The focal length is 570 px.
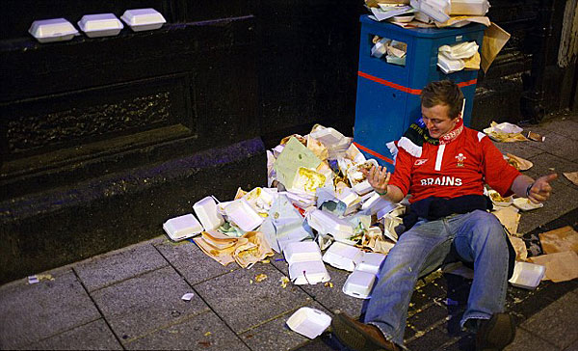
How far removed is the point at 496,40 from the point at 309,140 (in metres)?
1.67

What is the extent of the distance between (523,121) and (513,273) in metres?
3.14

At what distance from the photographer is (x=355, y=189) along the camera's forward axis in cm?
434

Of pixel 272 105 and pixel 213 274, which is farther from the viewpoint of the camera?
pixel 272 105

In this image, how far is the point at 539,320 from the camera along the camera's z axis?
3.33 m

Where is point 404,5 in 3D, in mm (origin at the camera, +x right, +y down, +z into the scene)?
(865, -1278, 4305)

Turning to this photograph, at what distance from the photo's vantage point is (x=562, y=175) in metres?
5.04

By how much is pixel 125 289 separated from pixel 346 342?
141cm

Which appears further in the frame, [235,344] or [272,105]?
[272,105]

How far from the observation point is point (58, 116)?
3.48m

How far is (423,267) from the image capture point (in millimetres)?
3395

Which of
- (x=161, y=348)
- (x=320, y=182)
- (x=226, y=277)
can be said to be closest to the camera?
(x=161, y=348)

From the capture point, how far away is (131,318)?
3260 mm

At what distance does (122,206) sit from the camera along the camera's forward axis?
149 inches

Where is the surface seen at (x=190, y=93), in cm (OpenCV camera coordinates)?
(-68, -57, 394)

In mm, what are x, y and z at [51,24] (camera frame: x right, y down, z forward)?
(-1345, -854, 3242)

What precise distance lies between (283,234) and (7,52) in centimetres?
203

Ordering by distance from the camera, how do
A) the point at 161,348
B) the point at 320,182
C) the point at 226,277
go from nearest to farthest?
1. the point at 161,348
2. the point at 226,277
3. the point at 320,182

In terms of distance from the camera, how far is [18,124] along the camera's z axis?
337cm

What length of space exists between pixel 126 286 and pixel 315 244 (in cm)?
125

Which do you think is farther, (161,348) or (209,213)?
(209,213)

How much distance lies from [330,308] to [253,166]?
54.6 inches

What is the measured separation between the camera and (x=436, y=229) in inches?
137
